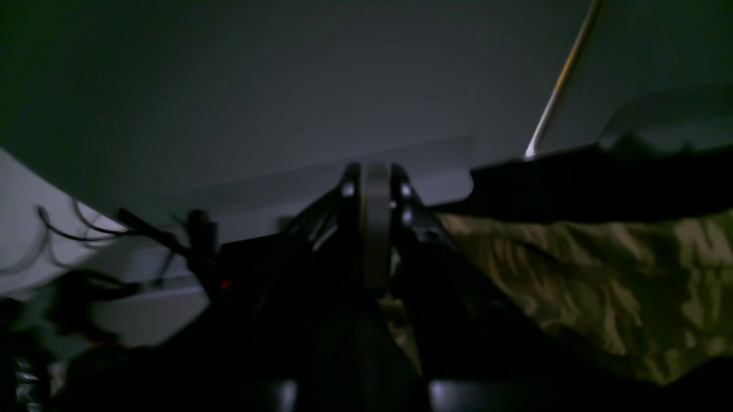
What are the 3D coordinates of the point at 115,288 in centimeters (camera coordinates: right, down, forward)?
(-44.7, 13.8, 53.4)

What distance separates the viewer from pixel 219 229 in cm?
53.2

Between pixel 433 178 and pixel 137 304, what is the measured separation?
0.540 meters

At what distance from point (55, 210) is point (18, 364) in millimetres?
319

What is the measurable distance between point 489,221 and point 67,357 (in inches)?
27.35

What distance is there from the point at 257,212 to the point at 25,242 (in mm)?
504

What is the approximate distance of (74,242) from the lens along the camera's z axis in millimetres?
584

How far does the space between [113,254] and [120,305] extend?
0.110 metres

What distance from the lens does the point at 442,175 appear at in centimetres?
53.6

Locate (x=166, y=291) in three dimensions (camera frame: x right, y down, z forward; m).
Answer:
(-0.348, 0.139, 0.521)

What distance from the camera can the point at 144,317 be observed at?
503 millimetres

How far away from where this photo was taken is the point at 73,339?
0.489 m

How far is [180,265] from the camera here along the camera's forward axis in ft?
1.776

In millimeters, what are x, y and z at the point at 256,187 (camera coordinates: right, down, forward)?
(-179, -33, 478)

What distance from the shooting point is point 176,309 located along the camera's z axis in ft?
1.652

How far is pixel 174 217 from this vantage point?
1.641 feet

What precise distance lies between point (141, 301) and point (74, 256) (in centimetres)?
18.6

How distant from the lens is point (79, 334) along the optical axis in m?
0.492
